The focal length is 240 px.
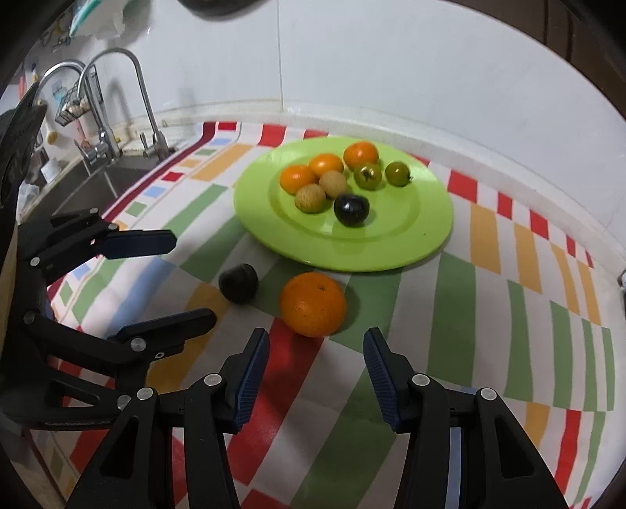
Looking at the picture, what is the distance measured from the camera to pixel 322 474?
10.0cm

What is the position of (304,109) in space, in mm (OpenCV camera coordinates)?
(-18, -236, 300)

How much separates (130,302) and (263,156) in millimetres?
215

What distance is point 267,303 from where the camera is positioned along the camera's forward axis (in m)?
0.168

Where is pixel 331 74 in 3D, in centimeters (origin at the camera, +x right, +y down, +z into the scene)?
(2.0, -26.0, 24.3)

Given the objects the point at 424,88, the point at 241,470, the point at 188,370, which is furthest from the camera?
the point at 424,88

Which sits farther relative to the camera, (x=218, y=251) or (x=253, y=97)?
(x=253, y=97)

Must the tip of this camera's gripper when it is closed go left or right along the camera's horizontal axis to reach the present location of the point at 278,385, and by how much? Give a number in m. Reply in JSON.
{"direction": "left", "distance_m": 0.024}

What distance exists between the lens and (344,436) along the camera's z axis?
114 millimetres

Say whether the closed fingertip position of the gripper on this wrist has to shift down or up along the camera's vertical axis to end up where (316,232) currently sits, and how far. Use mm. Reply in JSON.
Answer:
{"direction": "up", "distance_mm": 68}

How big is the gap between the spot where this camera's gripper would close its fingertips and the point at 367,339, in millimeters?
30

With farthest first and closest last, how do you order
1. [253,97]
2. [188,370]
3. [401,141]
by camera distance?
[253,97]
[401,141]
[188,370]

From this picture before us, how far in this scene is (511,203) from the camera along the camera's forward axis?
0.240m

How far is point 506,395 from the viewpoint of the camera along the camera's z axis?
0.386ft

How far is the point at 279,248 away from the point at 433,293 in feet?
0.406

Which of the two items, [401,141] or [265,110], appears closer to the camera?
[401,141]

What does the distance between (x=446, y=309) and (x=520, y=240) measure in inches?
6.57

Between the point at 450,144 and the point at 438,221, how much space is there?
14.4 cm

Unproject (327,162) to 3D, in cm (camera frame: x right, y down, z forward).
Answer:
(1.1, -10.9, 22.8)

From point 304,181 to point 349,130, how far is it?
0.463ft

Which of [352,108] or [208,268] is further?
[352,108]

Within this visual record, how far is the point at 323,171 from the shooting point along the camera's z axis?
22.7cm

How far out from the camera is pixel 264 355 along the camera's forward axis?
106mm

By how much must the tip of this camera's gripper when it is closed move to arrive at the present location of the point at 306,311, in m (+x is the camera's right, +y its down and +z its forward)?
(-0.007, -0.013, 0.005)

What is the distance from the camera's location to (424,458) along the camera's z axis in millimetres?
42

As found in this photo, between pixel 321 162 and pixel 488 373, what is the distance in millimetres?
241

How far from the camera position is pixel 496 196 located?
24.6 cm
